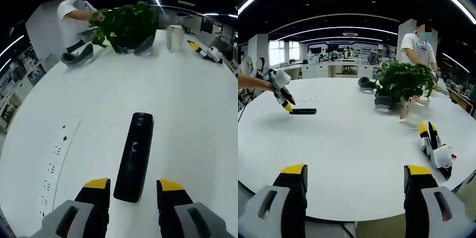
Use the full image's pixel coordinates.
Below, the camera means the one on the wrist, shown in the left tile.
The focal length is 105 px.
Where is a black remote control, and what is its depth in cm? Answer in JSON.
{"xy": [135, 156], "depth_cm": 15.7}
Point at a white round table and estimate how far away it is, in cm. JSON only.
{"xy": [203, 129], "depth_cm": 17.8}
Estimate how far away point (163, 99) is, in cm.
22.1
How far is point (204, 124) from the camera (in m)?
0.18
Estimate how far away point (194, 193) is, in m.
0.12
